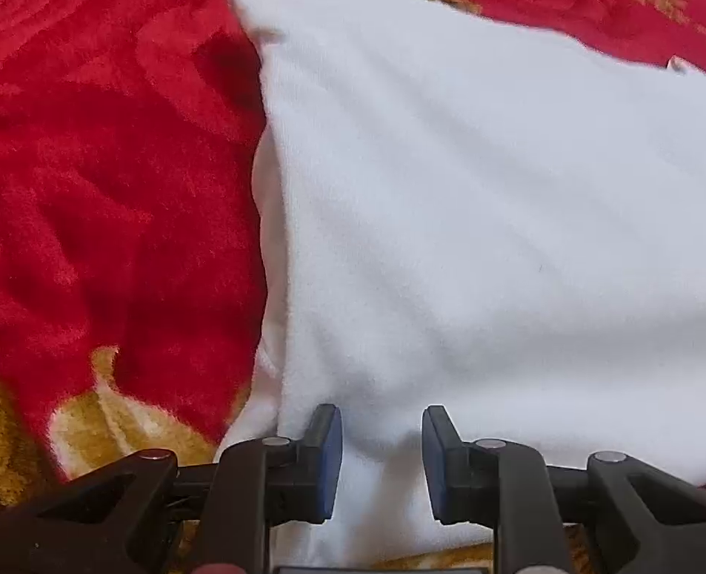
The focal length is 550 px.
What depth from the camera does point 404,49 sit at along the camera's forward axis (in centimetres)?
23.7

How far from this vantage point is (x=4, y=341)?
179 millimetres

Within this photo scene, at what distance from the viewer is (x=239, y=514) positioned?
77mm

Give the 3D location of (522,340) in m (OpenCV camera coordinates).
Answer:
(0.059, 0.019, 0.185)

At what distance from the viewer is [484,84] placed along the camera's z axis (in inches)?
9.63

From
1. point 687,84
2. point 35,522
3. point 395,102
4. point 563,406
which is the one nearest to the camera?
point 35,522

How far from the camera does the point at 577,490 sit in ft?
0.291

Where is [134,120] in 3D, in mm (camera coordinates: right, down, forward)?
(-103, -77, 237)

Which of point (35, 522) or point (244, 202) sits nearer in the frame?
point (35, 522)

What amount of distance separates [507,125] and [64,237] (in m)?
0.196

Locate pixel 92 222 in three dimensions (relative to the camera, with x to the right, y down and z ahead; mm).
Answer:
(-107, -26, 208)

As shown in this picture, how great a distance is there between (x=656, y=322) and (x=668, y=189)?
90mm

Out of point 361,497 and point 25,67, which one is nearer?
point 361,497

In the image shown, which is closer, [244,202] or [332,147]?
[332,147]

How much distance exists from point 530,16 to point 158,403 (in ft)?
1.230

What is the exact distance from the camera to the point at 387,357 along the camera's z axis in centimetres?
16.9

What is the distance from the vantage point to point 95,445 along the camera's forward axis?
172 mm

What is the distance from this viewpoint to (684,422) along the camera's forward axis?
0.201 m

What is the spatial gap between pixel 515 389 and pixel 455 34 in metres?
0.185

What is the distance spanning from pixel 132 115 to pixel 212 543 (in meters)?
0.223

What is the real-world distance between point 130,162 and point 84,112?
1.68 inches

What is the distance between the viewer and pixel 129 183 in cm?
22.0

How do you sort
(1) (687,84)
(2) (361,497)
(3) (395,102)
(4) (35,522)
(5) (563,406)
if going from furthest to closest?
(1) (687,84) → (3) (395,102) → (5) (563,406) → (2) (361,497) → (4) (35,522)
